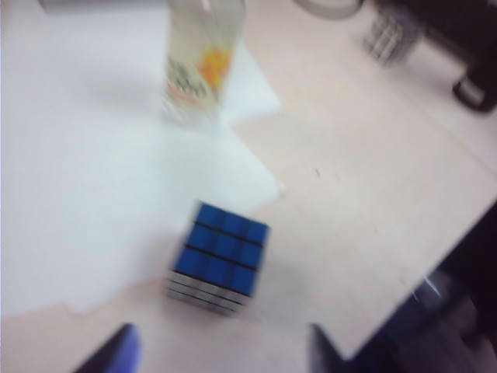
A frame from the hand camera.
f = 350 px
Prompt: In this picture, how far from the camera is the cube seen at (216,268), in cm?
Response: 23.4 cm

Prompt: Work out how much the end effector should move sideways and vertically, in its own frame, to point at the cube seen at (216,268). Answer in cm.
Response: Left 1.8 cm, then down 8.1 cm

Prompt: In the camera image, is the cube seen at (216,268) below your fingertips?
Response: No

